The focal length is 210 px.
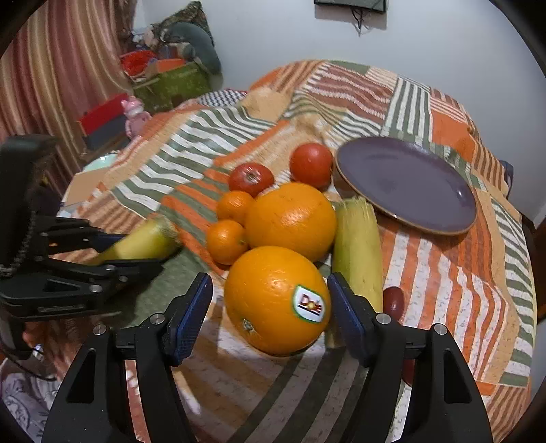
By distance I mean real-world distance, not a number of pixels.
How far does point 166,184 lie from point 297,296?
0.22 meters

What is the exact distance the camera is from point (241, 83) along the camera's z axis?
4.267 ft

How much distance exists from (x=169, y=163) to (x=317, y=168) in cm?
22.1

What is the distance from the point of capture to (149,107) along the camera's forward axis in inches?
47.13

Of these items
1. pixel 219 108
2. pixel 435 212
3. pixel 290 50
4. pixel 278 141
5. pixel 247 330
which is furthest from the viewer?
pixel 290 50

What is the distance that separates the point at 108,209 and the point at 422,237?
370 millimetres

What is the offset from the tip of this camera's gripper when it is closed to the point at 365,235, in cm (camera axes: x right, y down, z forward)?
(6.7, -3.0, 0.5)

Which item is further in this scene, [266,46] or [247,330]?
[266,46]

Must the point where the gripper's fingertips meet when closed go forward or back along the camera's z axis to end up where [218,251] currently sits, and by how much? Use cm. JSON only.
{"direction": "forward", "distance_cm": 2.2}

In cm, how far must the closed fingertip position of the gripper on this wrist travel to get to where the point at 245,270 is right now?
3.6

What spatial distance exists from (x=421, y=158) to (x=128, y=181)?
438mm

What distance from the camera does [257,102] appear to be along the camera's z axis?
406 millimetres

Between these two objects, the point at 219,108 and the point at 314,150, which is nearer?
the point at 314,150

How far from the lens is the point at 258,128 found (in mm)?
339

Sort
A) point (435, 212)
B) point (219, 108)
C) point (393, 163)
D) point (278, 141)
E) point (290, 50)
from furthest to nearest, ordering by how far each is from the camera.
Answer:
1. point (290, 50)
2. point (219, 108)
3. point (278, 141)
4. point (393, 163)
5. point (435, 212)

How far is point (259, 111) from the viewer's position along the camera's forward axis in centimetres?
39.2

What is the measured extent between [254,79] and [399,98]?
1.21 metres

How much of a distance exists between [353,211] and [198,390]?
0.16 meters

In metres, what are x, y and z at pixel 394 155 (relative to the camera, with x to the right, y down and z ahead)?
(0.178, -0.099, 0.243)

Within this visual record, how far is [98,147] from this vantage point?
2.240 ft

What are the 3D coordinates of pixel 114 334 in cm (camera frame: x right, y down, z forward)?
(-6.3, 4.5, 6.1)

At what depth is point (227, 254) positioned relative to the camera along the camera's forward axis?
15.0cm

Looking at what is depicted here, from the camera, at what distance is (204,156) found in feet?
0.89

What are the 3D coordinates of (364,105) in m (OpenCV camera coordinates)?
(0.208, -0.259, 0.362)

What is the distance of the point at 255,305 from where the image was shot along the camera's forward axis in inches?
3.49

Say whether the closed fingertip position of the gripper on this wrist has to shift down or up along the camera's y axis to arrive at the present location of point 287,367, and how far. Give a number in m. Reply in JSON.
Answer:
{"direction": "down", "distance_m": 0.044}

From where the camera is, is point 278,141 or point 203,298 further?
point 278,141
